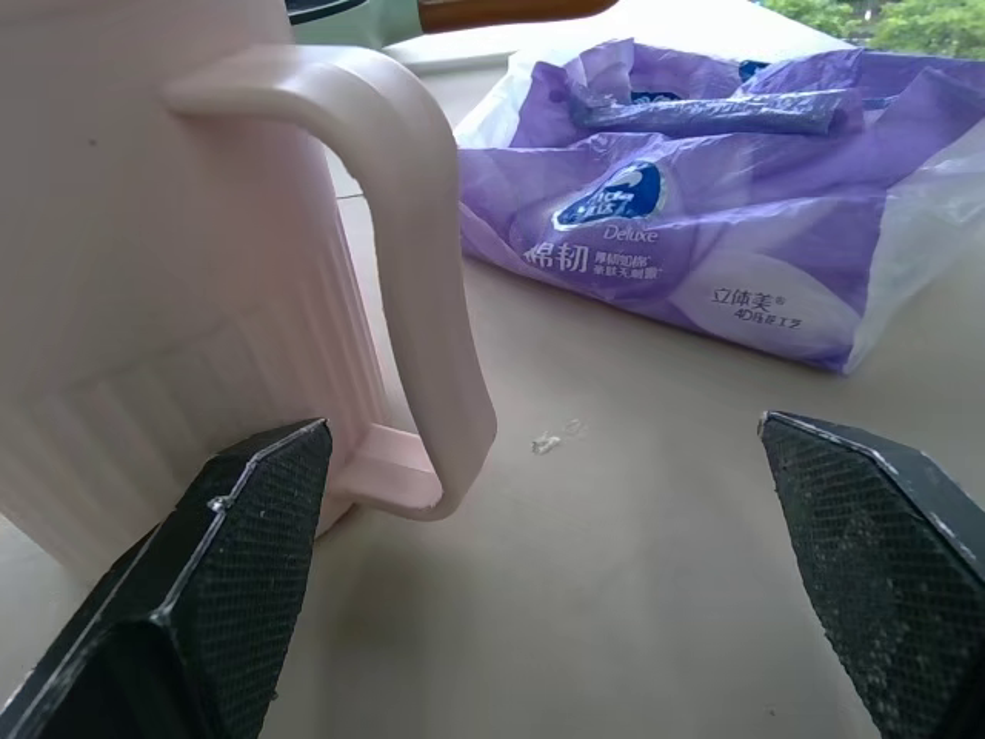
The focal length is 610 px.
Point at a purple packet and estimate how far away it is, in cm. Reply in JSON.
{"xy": [724, 216], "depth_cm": 14.9}
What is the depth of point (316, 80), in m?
0.067
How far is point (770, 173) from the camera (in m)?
0.156
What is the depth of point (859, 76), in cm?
18.9
